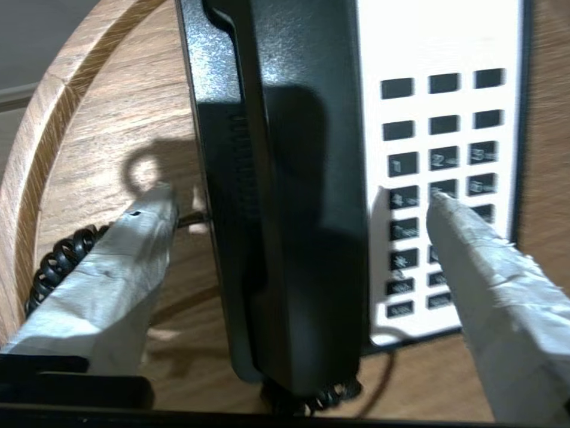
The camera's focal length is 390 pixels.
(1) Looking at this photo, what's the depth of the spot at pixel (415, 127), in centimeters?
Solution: 17.1 cm, roughly.
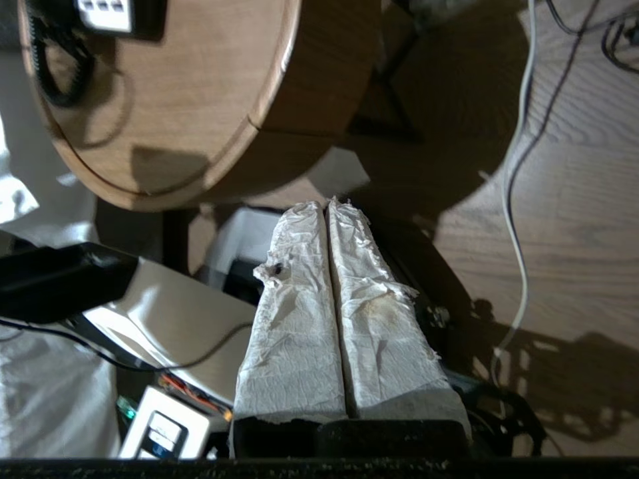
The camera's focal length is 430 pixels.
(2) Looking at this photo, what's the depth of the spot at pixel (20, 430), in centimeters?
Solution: 84.7 cm, roughly.
